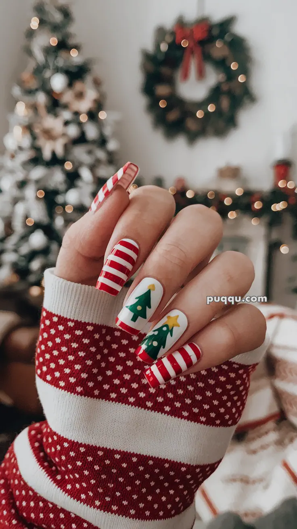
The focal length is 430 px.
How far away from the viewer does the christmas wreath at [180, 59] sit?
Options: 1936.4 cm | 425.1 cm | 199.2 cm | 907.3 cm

199.2 cm

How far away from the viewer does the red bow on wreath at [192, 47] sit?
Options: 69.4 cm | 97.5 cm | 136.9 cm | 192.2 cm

192.2 cm

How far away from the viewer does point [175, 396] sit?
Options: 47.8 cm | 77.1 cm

47.8 cm

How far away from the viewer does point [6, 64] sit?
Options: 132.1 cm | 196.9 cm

196.9 cm

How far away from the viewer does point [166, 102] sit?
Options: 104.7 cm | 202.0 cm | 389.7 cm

202.0 cm

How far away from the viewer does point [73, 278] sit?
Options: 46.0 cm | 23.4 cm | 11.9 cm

46.0 cm

